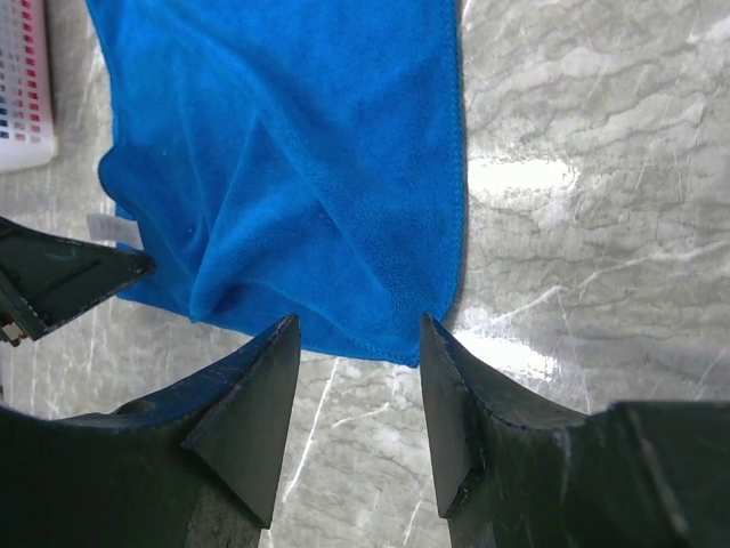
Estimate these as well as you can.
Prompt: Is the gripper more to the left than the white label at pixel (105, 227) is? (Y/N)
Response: N

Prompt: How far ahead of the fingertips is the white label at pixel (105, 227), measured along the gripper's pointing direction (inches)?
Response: 6.6 inches

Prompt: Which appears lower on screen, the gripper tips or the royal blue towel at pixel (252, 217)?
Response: The gripper tips

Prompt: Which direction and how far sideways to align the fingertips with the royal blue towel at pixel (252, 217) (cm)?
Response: Left 6.4 centimetres

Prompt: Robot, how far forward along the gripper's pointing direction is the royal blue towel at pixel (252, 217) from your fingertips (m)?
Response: 0.104 metres

